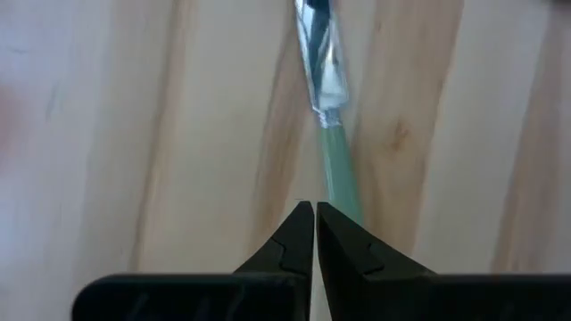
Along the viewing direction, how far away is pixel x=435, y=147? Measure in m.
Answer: It's roughly 0.149 m from the lens.
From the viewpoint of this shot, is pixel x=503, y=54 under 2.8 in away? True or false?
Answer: False.
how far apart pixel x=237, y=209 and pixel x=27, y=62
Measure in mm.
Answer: The distance is about 129 mm.
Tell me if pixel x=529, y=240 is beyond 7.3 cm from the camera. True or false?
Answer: True.
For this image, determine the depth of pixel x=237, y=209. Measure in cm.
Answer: Approximately 15.1 cm.
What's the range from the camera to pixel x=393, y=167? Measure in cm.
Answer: Looks like 15.0 cm.
